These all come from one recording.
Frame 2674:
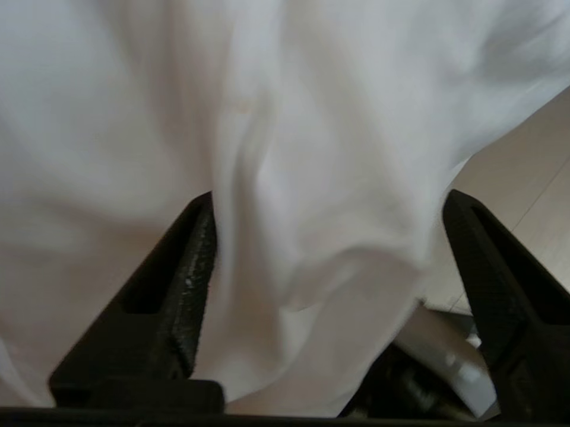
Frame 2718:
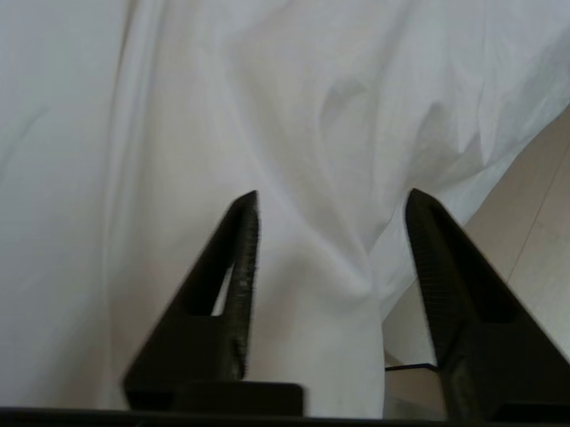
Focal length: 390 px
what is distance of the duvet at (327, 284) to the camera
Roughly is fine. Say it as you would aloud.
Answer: one hundred ninety-two millimetres
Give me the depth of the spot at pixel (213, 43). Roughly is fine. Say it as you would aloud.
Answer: two hundred seven millimetres
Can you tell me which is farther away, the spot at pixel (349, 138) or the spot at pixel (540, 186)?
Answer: the spot at pixel (540, 186)
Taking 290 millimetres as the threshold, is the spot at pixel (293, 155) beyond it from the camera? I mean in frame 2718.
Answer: no
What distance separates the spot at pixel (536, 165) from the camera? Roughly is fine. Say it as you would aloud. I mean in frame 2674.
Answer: one thousand twenty-six millimetres
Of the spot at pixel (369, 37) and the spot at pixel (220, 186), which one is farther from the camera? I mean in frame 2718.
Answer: the spot at pixel (369, 37)
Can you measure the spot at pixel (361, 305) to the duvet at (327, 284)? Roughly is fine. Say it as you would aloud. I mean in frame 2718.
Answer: twenty-three millimetres
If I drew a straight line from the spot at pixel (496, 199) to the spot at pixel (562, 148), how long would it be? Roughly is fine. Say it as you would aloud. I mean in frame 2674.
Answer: three hundred thirty-eight millimetres
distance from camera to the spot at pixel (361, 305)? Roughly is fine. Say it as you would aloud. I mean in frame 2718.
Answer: one hundred ninety-eight millimetres
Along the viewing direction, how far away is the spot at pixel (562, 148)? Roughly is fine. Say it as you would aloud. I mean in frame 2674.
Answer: one thousand eighty-two millimetres
